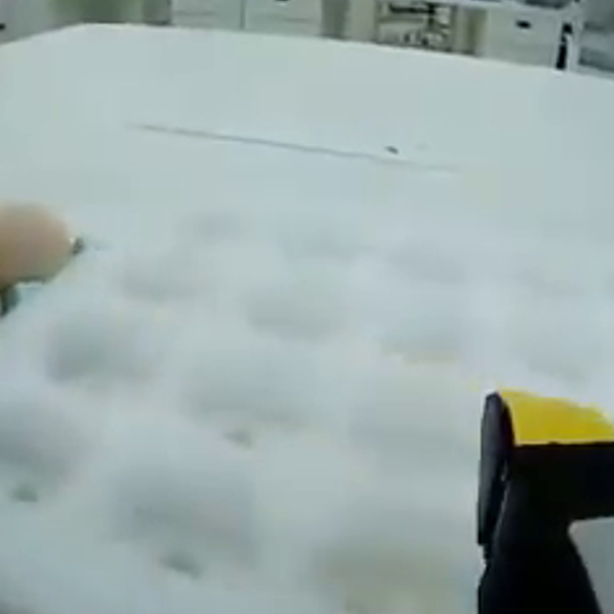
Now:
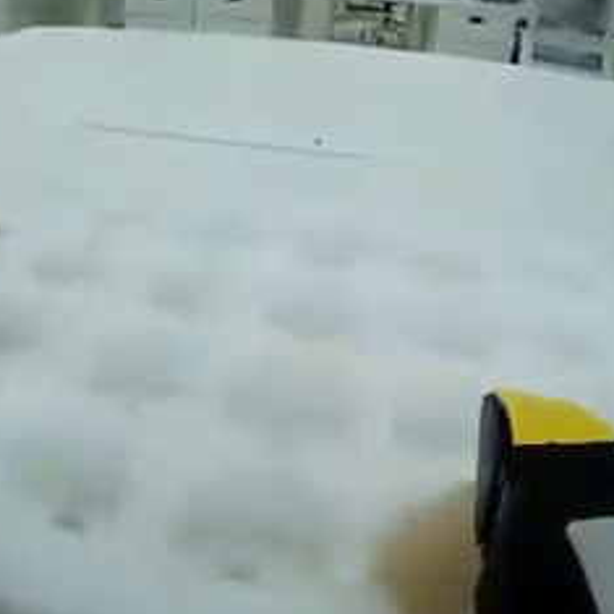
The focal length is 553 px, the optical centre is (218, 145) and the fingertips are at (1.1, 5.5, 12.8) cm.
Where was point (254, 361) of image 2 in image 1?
[359, 384]
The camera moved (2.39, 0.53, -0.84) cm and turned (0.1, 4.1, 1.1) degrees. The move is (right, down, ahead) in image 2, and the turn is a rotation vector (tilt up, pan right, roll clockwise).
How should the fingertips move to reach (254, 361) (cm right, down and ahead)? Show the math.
In image 1: (359, 384)
Lens distortion: too large to triangulate
Depth ≈ 17.7 cm
Right of the camera ≈ 1.2 cm
Down from the camera ≈ 7.3 cm
Offset = (right, down, depth) - fingertips = (1.2, 7.3, 17.7) - (1.1, 5.5, 12.8) = (0.1, 1.8, 4.9) cm
If I closed now, would that point be between the fingertips? no
